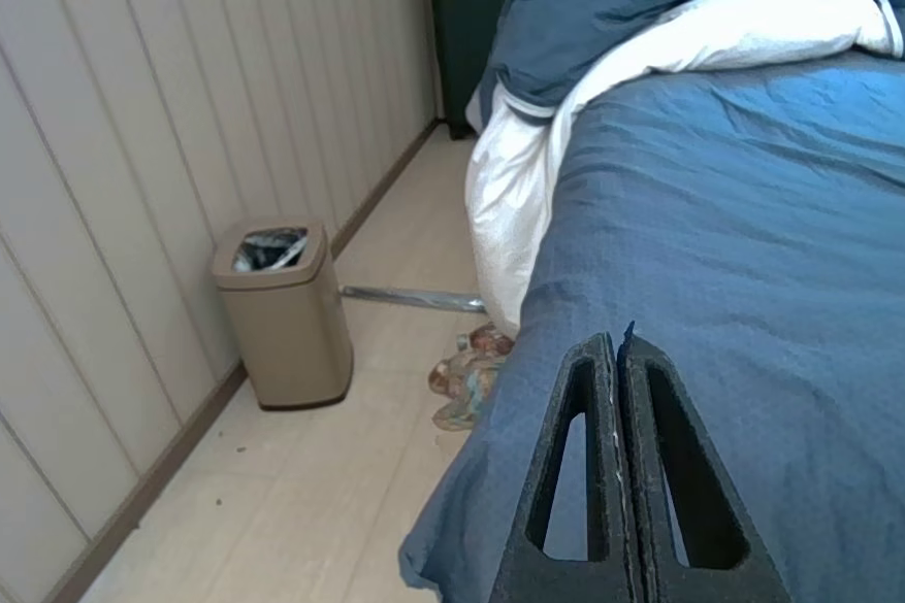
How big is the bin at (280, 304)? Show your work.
Real span ~ 29.7 cm
Opposite edges: (261, 219), (304, 406)
Apparent span = sqrt((304 - 261)**2 + (406 - 219)**2) = 192 px
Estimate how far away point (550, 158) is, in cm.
84.7
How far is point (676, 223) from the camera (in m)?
0.519
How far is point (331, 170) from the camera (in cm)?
137.4
